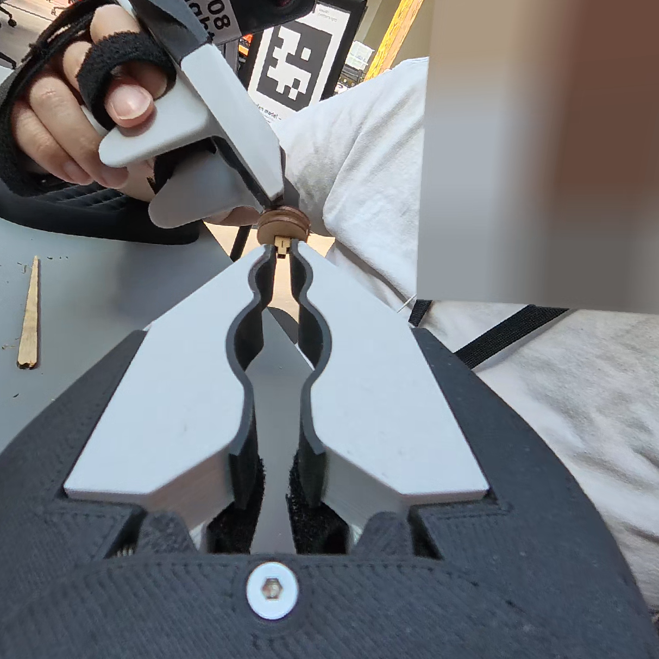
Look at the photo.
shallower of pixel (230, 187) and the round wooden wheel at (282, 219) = round wooden wheel at (282, 219)
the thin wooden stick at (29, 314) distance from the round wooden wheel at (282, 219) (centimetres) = 18.8
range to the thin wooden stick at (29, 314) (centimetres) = 23.8
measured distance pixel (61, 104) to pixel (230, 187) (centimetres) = 8.3
